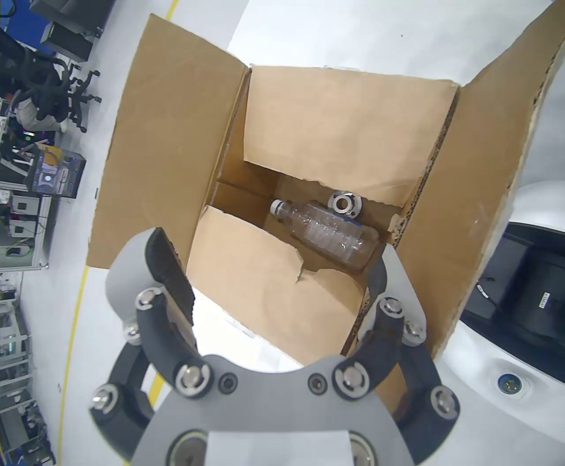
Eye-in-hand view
<question>Please identify which of the spot at pixel 244,55 and the spot at pixel 89,188 is nearest the camera.</question>
<answer>the spot at pixel 244,55</answer>
<question>Depth estimate for the spot at pixel 290,202, please. Measure in centimeters.</question>
<answer>about 39.7 cm</answer>
<question>Under 20 cm from the camera, the spot at pixel 208,365? Yes or no?</question>
<answer>yes</answer>
<question>When you look at this picture and think about how far things are from the camera, which would you say is nearer, the spot at pixel 304,194 or the spot at pixel 187,84?</question>
<answer>the spot at pixel 187,84</answer>
<question>Depth of the spot at pixel 246,74 from the viewer in centimeters?</question>
<answer>about 27.4 cm</answer>
<question>How much distance lies between the spot at pixel 246,74 and the spot at pixel 187,84, point to point in centimeters?</question>
<answer>about 7.8 cm</answer>
<question>what is distance between the spot at pixel 208,365 and the spot at pixel 304,194
Measure in centimeters.</question>
<answer>about 35.8 cm</answer>
